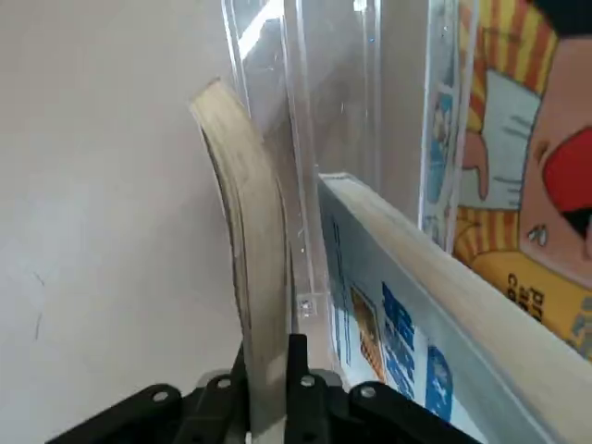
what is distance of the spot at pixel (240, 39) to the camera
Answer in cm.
The camera is 28.6 cm from the spot at pixel (240, 39).
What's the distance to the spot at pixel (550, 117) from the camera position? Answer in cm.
I'd estimate 9.7 cm.
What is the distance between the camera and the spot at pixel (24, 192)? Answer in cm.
Around 34.5 cm.
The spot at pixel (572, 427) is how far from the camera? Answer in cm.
Around 8.0 cm.
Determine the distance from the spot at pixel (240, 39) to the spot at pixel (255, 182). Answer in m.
It comes to 0.220 m.
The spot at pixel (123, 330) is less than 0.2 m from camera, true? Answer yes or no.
No
